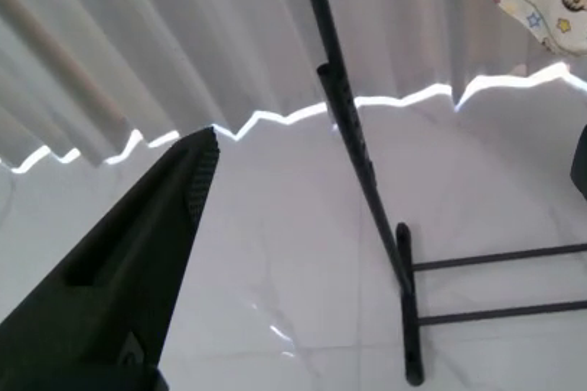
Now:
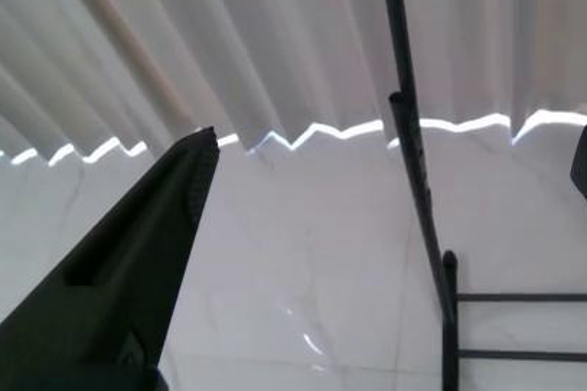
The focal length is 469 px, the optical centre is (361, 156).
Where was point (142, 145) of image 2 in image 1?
[75, 151]
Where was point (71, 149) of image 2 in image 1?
out of view
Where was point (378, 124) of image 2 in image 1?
[322, 107]
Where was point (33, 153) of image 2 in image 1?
out of view
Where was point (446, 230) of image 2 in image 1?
[392, 205]
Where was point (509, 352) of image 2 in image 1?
[467, 314]
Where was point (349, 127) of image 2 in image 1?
[293, 112]
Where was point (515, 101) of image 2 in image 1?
[454, 70]
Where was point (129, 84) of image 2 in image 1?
[53, 87]
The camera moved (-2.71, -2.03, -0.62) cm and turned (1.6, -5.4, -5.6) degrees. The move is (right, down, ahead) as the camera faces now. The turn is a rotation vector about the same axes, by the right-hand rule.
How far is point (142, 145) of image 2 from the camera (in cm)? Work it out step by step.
Match in image 1: (75, 151)
Lens distortion: small
Without the rotation = (75, 151) rotated by (-1.6, 5.4, 5.6) degrees = (134, 140)
Parallax in x = 134 − 142 = -8 px, too small to triangulate
Depth by eye ≈ 180.7 cm
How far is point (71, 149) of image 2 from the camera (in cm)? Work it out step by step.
Match in image 1: out of view, so can't triangulate
Depth by eye ≈ 187.6 cm
